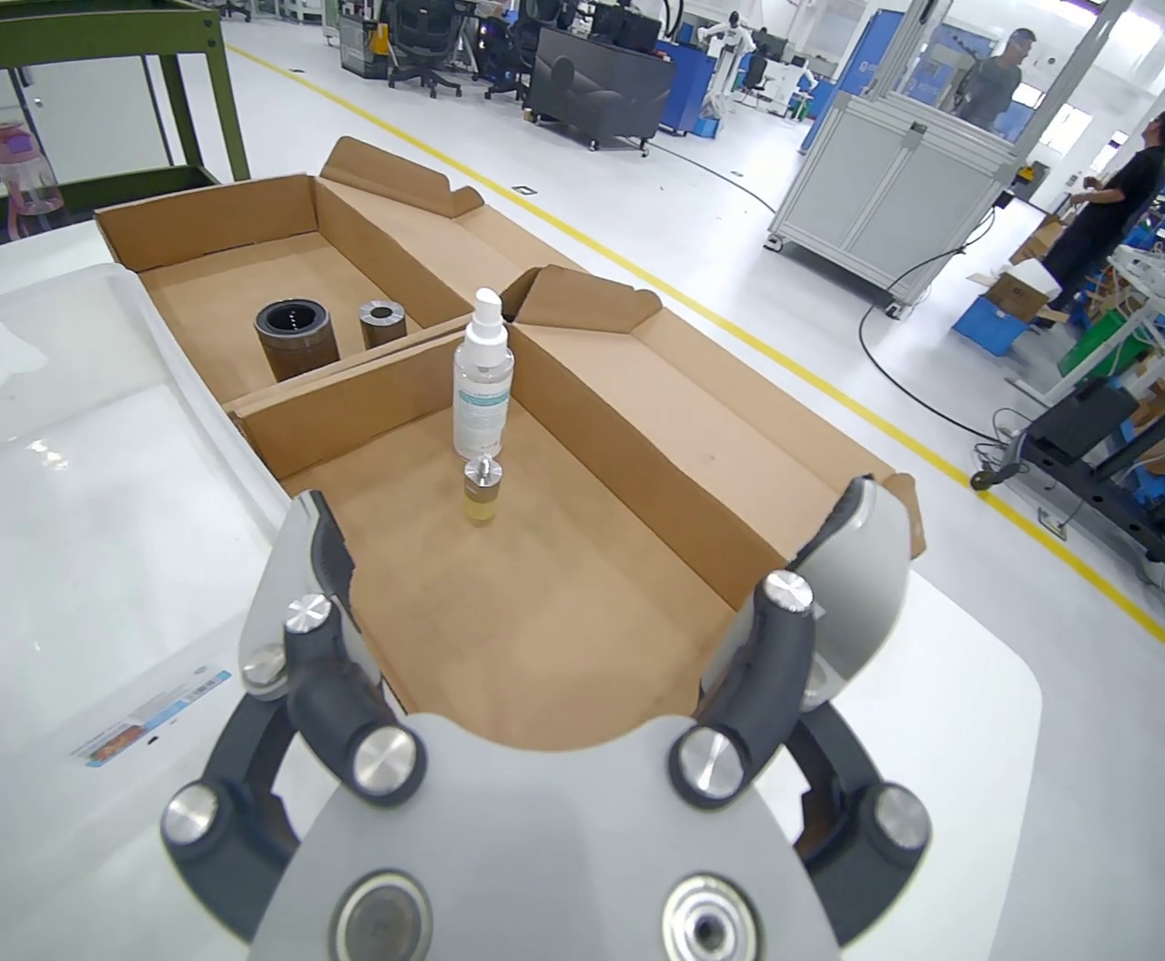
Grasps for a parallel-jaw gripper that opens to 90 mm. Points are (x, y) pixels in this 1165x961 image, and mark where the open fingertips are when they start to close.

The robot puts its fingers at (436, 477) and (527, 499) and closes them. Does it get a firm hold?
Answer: Yes

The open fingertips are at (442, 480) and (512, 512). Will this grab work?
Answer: Yes

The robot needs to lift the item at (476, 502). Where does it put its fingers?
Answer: [[451, 491], [510, 491]]

